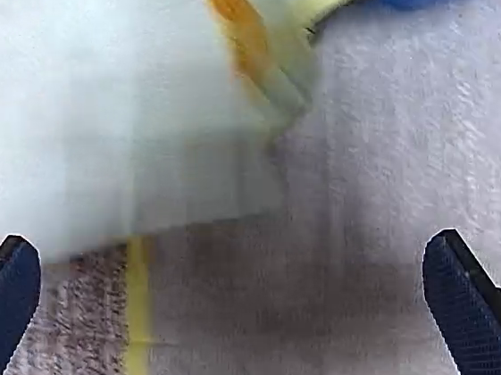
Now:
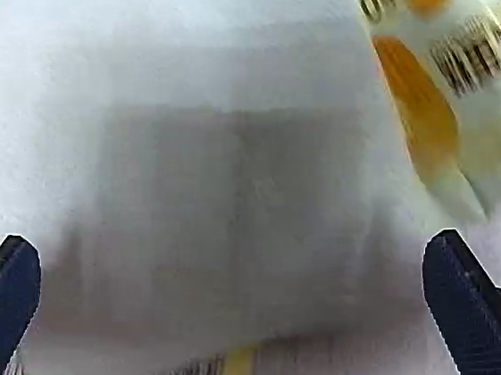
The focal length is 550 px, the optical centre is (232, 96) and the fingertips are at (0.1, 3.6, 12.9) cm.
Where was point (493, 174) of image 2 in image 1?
[301, 64]
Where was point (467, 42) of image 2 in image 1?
out of view
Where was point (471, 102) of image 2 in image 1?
[265, 0]
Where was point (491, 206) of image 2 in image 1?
[310, 94]
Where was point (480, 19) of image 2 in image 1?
out of view
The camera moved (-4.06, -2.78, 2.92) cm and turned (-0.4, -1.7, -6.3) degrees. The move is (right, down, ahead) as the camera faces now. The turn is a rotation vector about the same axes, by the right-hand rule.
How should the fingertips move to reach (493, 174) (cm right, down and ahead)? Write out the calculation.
Match in image 1: (301, 64)
Lens distortion: too large to triangulate
Estimated depth ≈ 12.5 cm
Right of the camera ≈ 6.5 cm
Down from the camera ≈ 1.9 cm
Offset = (right, down, depth) − fingertips = (6.5, 1.9, 12.5) − (0.1, 3.6, 12.9) = (6.4, -1.7, -0.4) cm
Is that point where the fingertips would close? no
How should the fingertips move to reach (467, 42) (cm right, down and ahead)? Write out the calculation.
Match in image 1: out of view, so can't triangulate
Estimated depth ≈ 11.7 cm
Right of the camera ≈ 5.4 cm
Down from the camera ≈ -1.2 cm
Offset = (right, down, depth) − fingertips = (5.4, -1.2, 11.7) − (0.1, 3.6, 12.9) = (5.3, -4.8, -1.2) cm
Is that point where the fingertips would close? no
